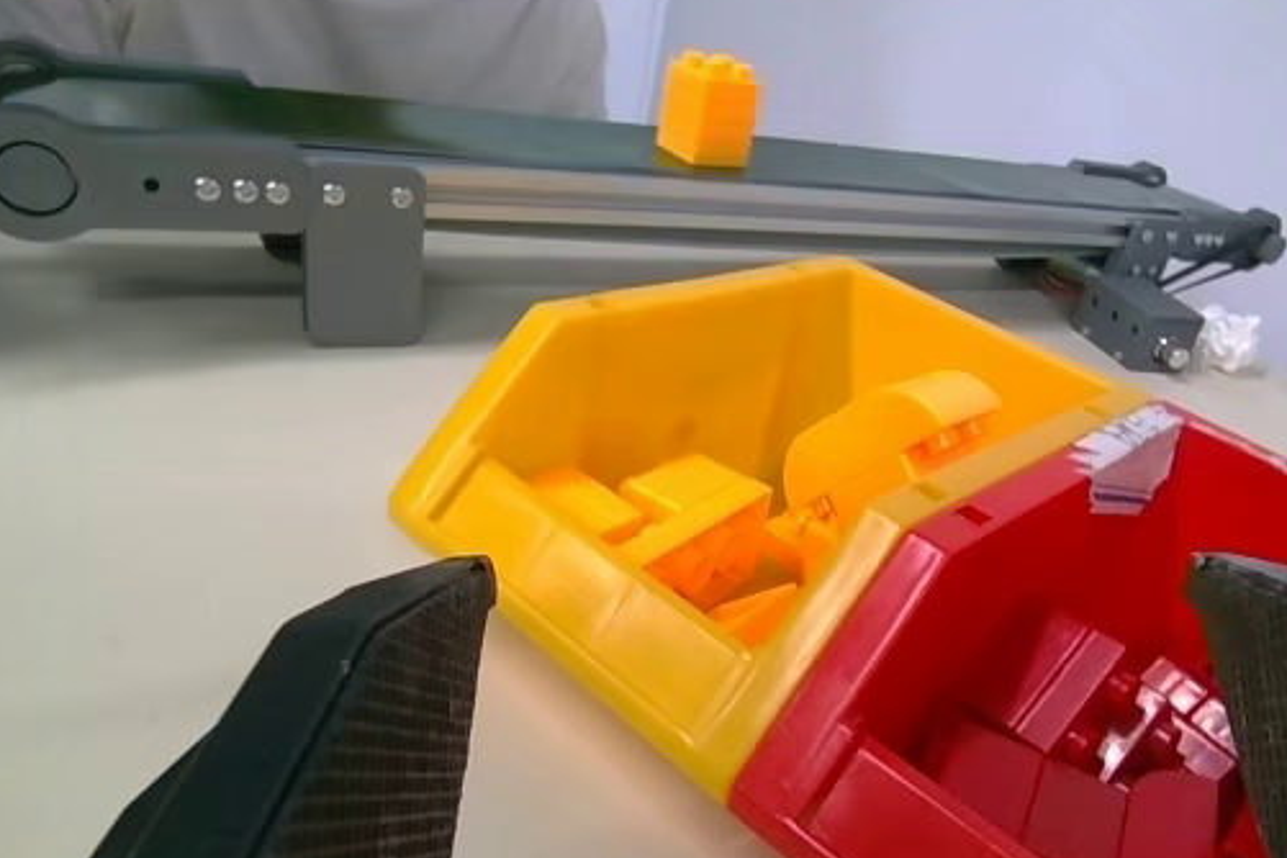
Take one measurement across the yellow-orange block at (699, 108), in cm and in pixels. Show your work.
Actual size ≈ 4.3 cm
Edges: (665, 102), (756, 118)
Size in the image = √((756 − 665)² + (118 − 102)²) = 92 px
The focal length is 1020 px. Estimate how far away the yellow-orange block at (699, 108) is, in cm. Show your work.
Distance = focal length × actual size ÷ size in the image = 1020 × 4.3 ÷ 92 = 47.7 cm
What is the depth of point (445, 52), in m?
0.760
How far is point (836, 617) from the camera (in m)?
0.196
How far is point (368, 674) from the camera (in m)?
0.072
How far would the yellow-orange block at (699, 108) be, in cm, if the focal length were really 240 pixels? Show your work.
Distance = focal length × actual size ÷ size in the image = 240 × 4.3 ÷ 92 = 11.2 cm
